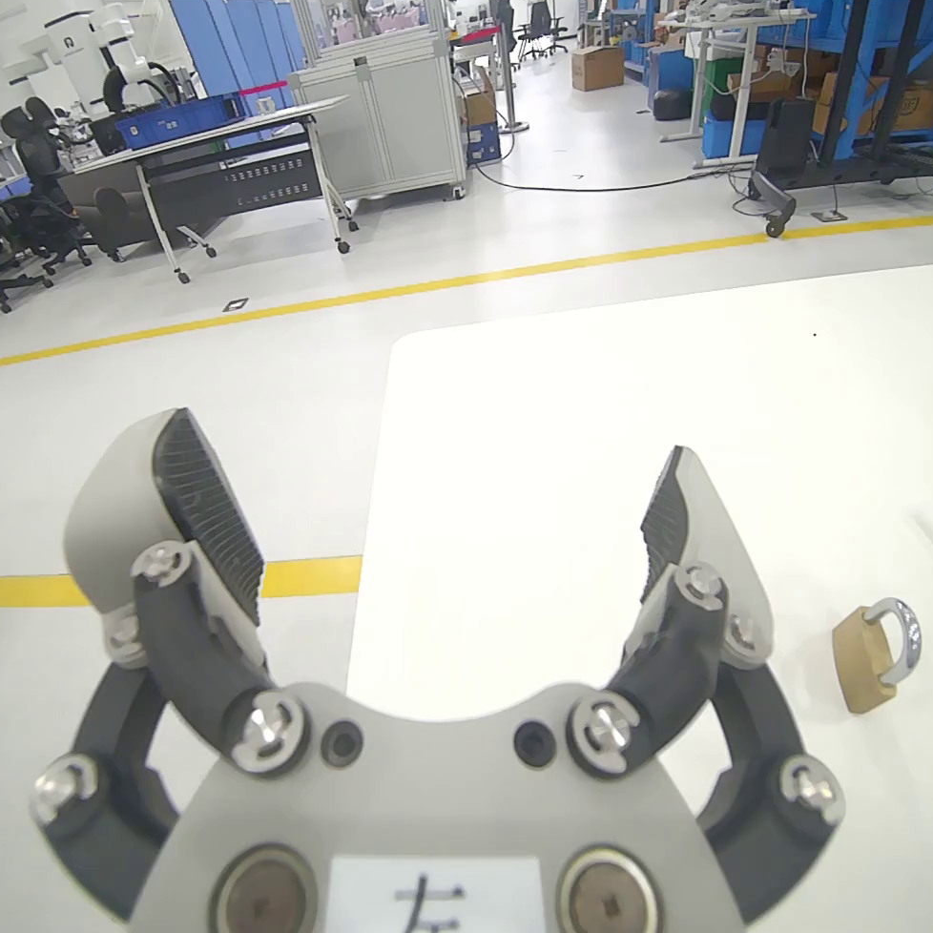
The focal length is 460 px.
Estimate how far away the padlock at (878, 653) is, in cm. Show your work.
Actual span ≈ 4.3 cm
Edge pixels: (861, 607), (894, 696)
Apparent span = √((894 − 861)² + (696 − 607)²) = 95 px
Depth = focal length × actual span / apparent span = 460 × 4.3 / 95 = 20.8 cm
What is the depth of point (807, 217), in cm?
202.0
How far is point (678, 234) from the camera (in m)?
2.13
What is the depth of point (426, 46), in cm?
245.6
